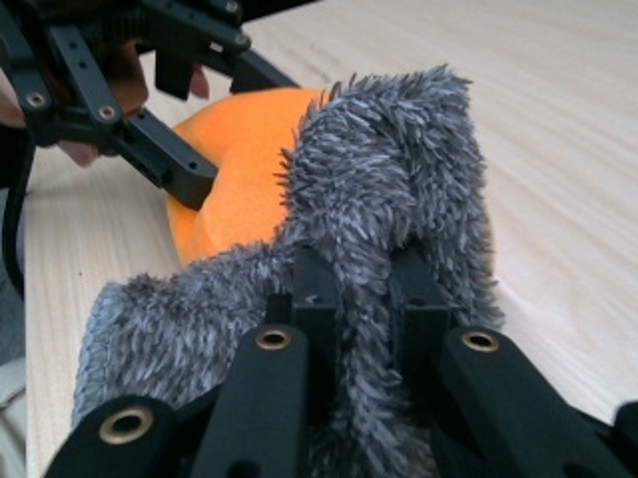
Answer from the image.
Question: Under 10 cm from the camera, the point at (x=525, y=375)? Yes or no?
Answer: yes

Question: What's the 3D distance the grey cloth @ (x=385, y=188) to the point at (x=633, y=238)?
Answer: about 20.5 cm

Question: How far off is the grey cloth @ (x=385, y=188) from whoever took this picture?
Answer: about 8.7 cm

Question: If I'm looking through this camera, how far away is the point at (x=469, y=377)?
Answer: about 6.1 cm

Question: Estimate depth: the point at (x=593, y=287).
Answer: about 20.9 cm

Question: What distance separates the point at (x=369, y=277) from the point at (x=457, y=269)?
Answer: about 2.2 cm

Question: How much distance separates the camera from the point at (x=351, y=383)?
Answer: about 7.6 cm

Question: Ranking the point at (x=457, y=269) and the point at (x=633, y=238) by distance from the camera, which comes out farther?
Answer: the point at (x=633, y=238)

